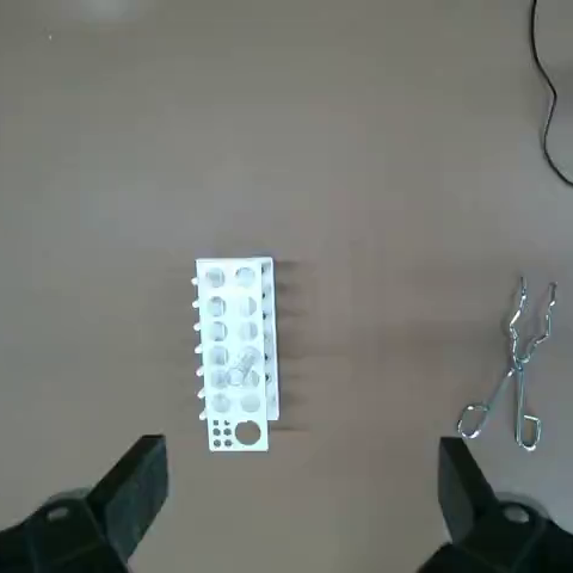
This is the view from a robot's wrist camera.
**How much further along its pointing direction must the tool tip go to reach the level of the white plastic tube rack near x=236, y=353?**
36.3 cm

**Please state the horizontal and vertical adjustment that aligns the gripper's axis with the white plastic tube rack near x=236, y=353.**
left 10.4 cm and down 6.5 cm

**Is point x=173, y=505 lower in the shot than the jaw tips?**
yes

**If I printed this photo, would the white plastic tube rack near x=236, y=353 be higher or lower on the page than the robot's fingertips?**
higher

